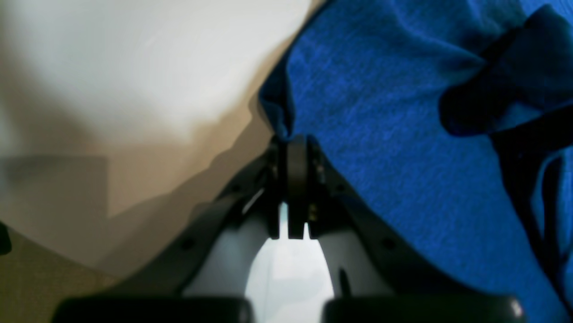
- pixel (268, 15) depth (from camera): 12 cm
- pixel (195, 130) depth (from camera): 11 cm
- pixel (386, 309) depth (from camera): 4 cm
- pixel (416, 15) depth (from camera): 14 cm
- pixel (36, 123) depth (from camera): 9 cm
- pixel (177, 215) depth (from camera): 11 cm
